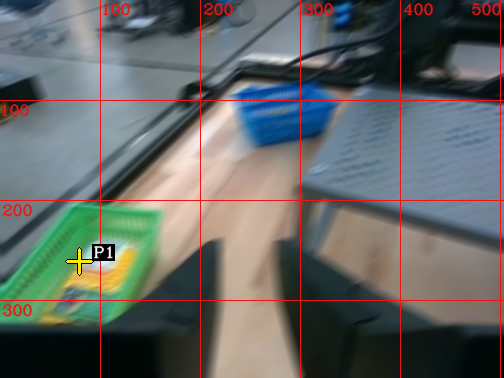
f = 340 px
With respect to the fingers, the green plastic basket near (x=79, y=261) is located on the left.
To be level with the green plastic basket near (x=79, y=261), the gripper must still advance 22.6 cm.
